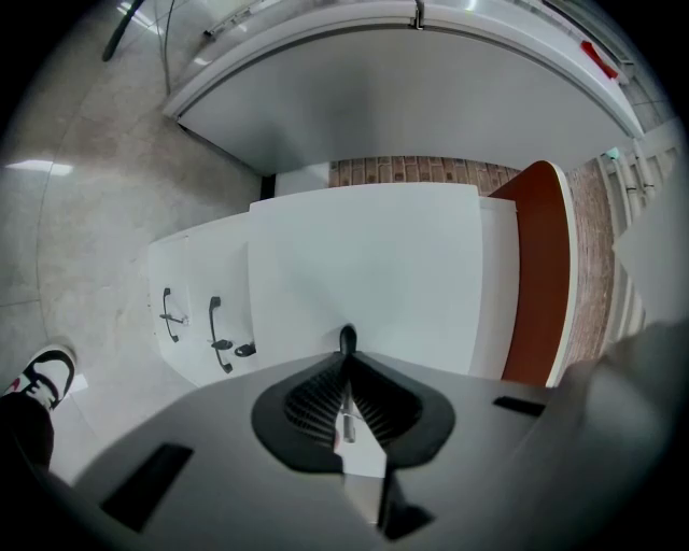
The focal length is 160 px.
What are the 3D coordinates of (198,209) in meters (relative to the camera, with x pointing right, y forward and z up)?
(-0.503, 0.425, 0.222)

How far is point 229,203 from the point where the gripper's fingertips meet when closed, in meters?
0.73

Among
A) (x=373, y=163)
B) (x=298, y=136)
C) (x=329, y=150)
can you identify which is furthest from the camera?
(x=373, y=163)

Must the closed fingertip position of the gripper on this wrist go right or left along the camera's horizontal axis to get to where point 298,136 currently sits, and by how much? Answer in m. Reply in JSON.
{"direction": "left", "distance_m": 0.164}

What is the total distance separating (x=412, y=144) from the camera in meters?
0.47

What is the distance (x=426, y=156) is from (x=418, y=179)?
4.92 inches

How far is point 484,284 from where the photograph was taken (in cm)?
12.1

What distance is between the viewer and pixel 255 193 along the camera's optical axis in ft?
2.23

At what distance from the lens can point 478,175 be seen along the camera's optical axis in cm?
52.2

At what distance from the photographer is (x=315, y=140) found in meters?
0.47

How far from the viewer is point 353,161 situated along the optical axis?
63.3cm

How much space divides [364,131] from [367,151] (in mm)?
107

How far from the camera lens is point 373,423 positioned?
0.08 meters

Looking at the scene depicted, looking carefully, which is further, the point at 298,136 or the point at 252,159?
the point at 252,159

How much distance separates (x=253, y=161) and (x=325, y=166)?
1.036 ft

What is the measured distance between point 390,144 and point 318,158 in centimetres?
29.1

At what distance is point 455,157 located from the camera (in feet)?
1.59

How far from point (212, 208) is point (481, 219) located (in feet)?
2.41

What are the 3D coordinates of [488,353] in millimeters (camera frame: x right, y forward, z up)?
(140, 119, -78)

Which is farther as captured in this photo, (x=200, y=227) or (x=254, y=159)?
(x=254, y=159)

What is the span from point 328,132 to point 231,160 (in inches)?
16.74

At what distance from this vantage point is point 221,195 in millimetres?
504

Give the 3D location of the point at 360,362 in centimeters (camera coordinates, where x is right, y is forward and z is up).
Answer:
(0.9, 9.3, -5.5)

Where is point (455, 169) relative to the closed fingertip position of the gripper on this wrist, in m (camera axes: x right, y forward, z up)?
(0.464, 0.433, 0.498)

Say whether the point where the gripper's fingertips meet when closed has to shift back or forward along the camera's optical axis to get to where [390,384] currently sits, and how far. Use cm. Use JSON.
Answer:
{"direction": "back", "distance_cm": 4.3}

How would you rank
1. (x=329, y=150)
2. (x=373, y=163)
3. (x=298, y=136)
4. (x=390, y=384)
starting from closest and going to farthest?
1. (x=390, y=384)
2. (x=298, y=136)
3. (x=329, y=150)
4. (x=373, y=163)

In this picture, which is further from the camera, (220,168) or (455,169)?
(455,169)
